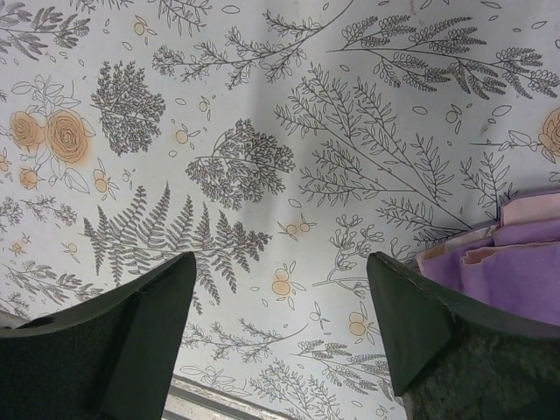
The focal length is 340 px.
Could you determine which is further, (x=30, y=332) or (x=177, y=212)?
(x=177, y=212)

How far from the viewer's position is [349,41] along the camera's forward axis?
0.608 feet

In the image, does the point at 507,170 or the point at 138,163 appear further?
the point at 138,163

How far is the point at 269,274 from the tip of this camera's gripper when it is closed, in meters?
0.090

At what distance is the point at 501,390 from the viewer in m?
0.061

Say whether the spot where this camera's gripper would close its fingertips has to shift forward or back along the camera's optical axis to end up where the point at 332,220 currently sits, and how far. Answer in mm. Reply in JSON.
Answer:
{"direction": "forward", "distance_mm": 64}

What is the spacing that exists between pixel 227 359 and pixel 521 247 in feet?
0.696

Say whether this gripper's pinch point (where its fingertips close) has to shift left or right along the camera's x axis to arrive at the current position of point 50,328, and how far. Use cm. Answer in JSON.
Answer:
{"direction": "left", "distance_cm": 4.6}

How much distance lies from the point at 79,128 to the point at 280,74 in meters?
0.157

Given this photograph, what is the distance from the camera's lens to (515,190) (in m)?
0.181

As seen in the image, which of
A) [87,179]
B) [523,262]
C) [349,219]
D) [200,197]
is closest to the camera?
[523,262]

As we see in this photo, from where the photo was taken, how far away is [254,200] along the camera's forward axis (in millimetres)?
225

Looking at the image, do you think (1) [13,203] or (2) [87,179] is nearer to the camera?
(2) [87,179]

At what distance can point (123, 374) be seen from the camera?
0.084 metres

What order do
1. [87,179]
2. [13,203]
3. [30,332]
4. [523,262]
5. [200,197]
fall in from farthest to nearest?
1. [13,203]
2. [87,179]
3. [200,197]
4. [523,262]
5. [30,332]

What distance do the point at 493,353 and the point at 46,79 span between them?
30.5 cm

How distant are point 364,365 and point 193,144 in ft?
0.620

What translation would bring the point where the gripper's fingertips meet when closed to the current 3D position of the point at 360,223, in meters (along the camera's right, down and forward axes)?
(0.048, -0.013, 0.060)

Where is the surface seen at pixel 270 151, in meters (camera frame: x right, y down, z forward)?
(-0.008, -0.039, 0.213)

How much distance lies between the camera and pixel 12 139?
0.882 ft

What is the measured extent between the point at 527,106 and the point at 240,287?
0.201 m

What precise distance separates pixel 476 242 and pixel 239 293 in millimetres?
155

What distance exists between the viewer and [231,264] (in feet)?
0.795

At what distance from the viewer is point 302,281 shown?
23.0 centimetres

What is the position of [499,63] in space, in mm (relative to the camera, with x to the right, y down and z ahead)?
(108, -75, 169)

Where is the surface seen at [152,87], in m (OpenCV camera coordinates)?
(-0.086, -0.084, 0.224)

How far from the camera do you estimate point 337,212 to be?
0.212 meters
